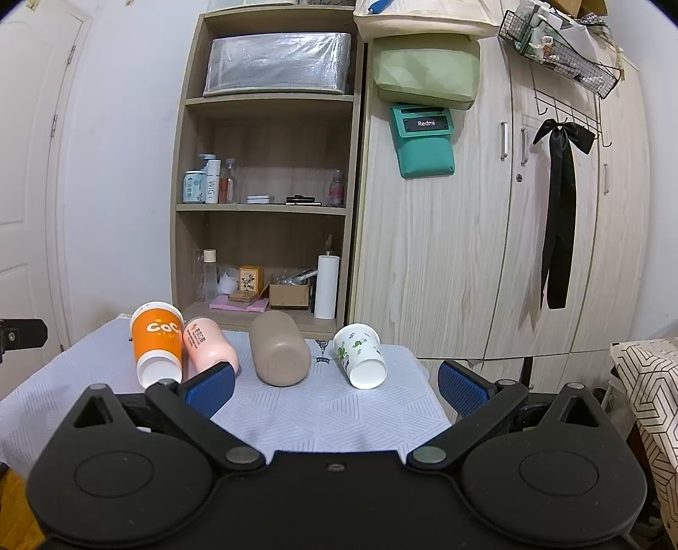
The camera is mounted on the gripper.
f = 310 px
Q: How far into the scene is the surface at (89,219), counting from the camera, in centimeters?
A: roughly 108.5 cm
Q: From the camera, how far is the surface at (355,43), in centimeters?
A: roughly 66.8 cm
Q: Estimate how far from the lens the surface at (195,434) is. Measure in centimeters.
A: roughly 6.1 cm
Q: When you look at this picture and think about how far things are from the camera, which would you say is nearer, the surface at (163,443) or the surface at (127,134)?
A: the surface at (163,443)
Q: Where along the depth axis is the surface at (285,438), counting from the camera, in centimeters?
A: roughly 30.8 cm
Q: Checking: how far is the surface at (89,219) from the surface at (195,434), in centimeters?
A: roughly 153.1 cm
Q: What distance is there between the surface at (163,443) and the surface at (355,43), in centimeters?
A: roughly 95.0 cm
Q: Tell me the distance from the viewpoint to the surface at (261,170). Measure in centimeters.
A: roughly 99.9 cm
